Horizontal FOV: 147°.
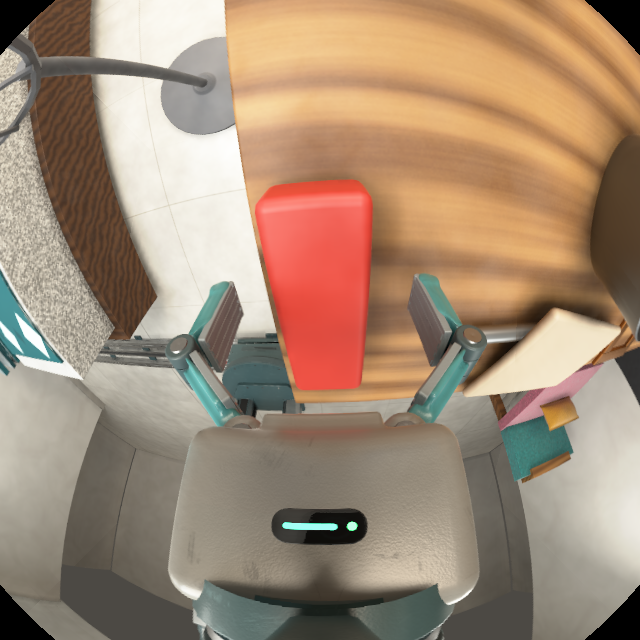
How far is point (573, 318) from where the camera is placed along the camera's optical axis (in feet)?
0.437

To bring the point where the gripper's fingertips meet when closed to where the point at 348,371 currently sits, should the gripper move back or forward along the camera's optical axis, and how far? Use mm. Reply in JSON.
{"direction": "forward", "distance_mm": 28}

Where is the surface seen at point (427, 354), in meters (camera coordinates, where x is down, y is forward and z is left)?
(0.016, 0.111, -0.051)

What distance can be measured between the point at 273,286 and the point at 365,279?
44mm

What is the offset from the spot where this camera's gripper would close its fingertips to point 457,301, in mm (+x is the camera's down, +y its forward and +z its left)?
(1, 30, -100)

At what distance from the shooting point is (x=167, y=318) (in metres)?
1.167

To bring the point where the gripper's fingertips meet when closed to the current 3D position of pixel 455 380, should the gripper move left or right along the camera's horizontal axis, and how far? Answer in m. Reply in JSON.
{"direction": "right", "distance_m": 0.049}

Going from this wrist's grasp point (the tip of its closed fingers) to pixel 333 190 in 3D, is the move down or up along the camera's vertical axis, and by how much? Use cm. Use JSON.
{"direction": "up", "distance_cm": 3.7}

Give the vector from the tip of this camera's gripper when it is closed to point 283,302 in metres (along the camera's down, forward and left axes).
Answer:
(0.006, -0.012, 0.020)

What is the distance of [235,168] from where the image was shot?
697 millimetres

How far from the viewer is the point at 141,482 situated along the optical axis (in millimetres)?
3157

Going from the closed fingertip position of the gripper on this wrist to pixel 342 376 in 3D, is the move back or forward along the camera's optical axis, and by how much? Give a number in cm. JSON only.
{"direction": "forward", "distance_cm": 3.2}

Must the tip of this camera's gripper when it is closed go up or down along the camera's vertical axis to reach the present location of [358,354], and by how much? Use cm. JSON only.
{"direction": "down", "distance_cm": 3.6}

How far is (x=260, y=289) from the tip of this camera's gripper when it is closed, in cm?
95.3

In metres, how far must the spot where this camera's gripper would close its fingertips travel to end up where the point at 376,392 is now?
0.157

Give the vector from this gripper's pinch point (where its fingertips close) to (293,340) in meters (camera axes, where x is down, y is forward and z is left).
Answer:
(0.027, 0.008, 0.017)

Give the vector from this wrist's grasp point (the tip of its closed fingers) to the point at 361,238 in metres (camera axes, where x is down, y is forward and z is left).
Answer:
(-0.019, -0.035, -0.015)

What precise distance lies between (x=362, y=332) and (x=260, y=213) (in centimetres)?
8.3

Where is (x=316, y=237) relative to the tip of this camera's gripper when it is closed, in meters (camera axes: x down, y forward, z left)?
(-0.020, -0.036, 0.004)

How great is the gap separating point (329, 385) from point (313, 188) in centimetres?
13.1
